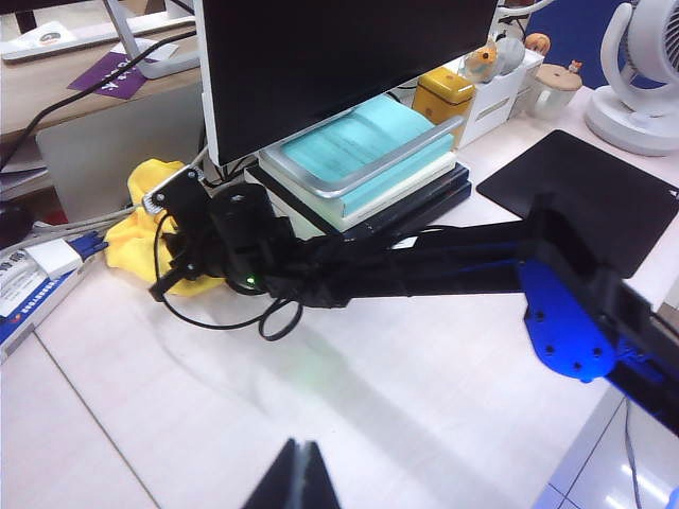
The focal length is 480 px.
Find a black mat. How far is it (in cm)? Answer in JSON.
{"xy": [578, 196], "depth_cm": 83.8}
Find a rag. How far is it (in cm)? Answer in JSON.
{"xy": [138, 239], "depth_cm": 60.2}
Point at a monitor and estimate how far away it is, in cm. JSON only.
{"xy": [341, 52], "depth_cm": 53.0}
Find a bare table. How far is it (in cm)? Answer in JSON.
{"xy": [424, 372], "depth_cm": 56.0}
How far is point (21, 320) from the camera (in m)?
0.522
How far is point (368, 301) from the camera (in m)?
0.624
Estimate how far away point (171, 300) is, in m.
0.589
